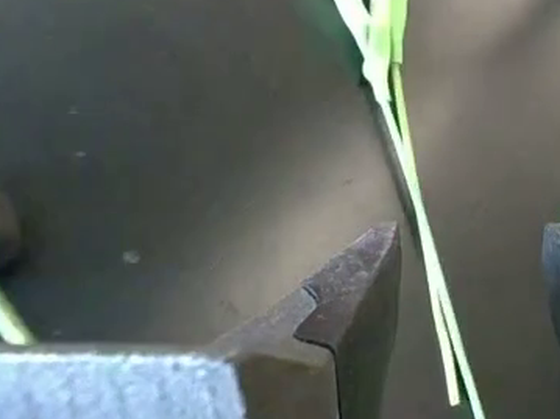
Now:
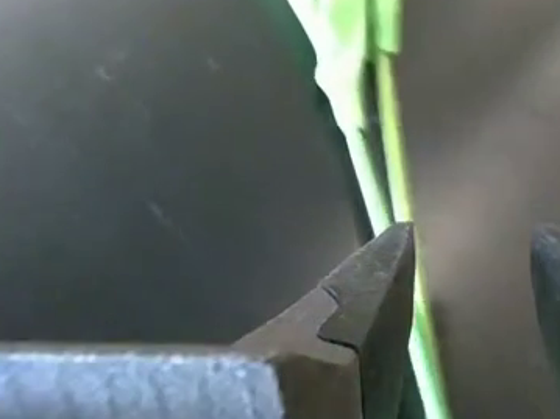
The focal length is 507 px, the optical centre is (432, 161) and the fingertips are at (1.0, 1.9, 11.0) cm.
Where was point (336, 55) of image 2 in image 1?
[375, 59]
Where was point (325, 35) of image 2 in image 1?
[370, 49]
